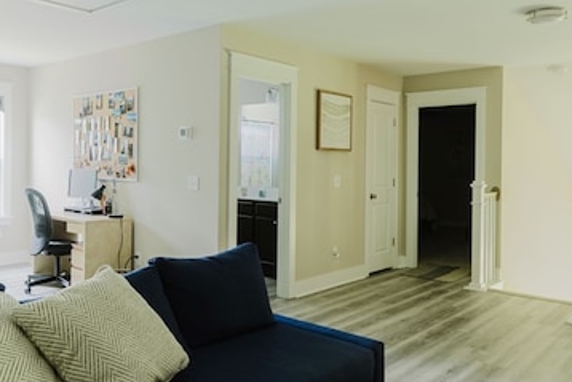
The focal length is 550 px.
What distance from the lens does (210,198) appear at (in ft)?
15.1

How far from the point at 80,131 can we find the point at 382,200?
3.56 m

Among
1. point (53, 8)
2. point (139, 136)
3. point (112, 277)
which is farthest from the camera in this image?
point (139, 136)

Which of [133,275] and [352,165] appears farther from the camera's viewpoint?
[352,165]

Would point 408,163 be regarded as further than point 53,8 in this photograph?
Yes

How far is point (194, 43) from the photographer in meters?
4.69

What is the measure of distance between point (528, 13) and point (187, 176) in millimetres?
2939

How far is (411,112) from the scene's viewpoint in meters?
6.85

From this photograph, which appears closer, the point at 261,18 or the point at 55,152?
the point at 261,18

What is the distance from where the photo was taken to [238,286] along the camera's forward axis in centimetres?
259

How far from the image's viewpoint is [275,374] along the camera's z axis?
81.3 inches

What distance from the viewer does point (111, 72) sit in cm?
554

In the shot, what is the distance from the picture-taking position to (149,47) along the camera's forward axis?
16.8 ft

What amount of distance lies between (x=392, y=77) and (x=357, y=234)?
6.55ft

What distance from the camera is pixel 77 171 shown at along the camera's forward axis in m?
5.68

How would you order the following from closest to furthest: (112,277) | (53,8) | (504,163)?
1. (112,277)
2. (53,8)
3. (504,163)

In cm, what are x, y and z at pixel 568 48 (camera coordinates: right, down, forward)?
(267, -135, 547)

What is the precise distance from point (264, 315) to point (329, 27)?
2806mm

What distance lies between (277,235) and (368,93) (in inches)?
78.7

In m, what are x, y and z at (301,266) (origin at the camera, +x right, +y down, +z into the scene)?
(0.14, 0.73, 5.26)

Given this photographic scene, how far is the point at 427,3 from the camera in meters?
3.95

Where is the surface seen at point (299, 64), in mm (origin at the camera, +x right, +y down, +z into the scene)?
(117, -1201, 5291)

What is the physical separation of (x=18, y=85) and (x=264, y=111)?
3.15 m
